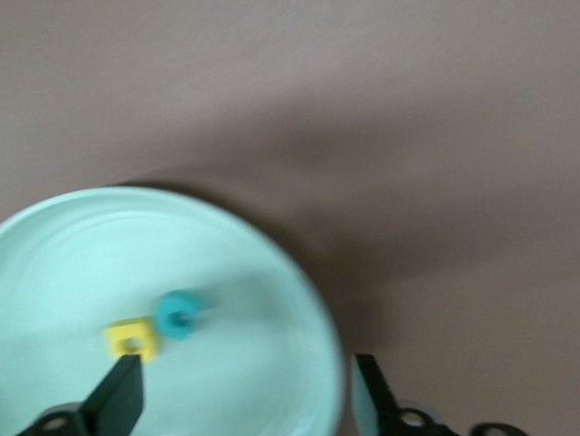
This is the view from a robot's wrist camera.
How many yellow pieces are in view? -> Just one.
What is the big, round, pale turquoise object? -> It looks like a plate or shallow dish.
Figure out whether the blurred teal letter at (180, 314) or the spot at pixel (369, 360) is nearer the camera. -> spot at pixel (369, 360)
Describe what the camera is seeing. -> A pale turquoise dish sits on a plain brownish surface, with a small yellow piece and a small blue piece on it. Dark gripper fingers come in from the bottom of the view, and soft shadows fall across the surface. The picture is somewhat blurry.
